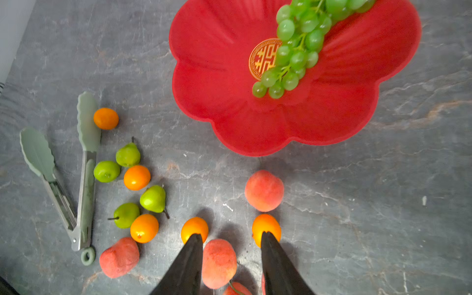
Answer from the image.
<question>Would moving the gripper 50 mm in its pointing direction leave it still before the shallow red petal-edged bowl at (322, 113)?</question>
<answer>Yes</answer>
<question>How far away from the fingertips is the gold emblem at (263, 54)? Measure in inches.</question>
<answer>It measures 8.7 in.</answer>
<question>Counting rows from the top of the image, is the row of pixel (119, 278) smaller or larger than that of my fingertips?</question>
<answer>The row number is larger for pixel (119, 278).</answer>
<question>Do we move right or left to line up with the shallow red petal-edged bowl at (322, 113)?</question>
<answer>Hmm, right.</answer>
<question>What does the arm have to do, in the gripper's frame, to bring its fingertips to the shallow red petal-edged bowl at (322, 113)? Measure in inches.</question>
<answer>Go 3.8 in right, 1.5 in up and 4.5 in forward.</answer>
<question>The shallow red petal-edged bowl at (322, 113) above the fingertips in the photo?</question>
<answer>Yes.</answer>
